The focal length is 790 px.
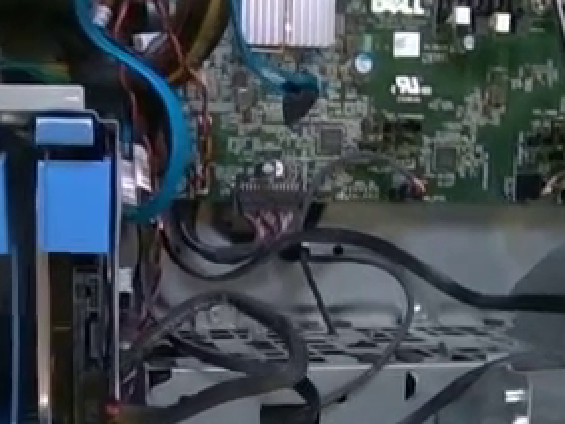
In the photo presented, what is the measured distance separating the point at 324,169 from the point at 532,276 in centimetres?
10.3

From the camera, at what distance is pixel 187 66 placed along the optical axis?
31.0 centimetres

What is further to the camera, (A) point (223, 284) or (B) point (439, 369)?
(A) point (223, 284)

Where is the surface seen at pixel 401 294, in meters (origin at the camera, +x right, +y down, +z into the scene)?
(0.058, 0.042, 0.404)

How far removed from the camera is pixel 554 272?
34.9 centimetres

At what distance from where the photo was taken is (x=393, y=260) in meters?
0.403

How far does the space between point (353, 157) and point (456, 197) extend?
0.194 ft

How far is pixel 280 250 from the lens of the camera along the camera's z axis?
0.375 meters

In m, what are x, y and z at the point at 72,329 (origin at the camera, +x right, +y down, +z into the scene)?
(-0.062, 0.035, 0.224)

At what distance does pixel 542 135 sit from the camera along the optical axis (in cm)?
40.8

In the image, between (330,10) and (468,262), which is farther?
(468,262)

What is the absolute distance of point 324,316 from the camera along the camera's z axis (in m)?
0.384

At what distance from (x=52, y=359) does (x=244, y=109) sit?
0.178 meters

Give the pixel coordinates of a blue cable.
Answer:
[171, 107]

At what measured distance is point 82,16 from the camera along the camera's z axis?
0.259 m

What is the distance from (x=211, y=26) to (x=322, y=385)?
0.468 ft

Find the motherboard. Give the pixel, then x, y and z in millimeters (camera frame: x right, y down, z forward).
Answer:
(464, 46), at (84, -76, 393)

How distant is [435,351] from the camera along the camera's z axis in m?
0.335

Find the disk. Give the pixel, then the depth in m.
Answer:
(80,327), 0.225 m

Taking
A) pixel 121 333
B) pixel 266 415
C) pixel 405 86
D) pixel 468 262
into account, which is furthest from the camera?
pixel 468 262
